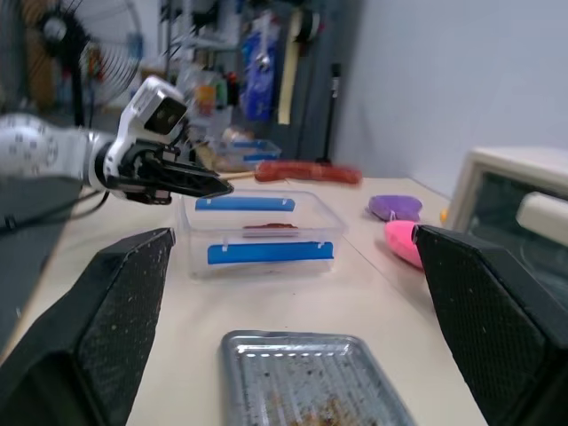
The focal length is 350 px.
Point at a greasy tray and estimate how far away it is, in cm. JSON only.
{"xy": [290, 379], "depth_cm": 28.6}
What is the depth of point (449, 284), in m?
0.083
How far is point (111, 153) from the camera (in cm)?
35.4
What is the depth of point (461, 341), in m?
0.076
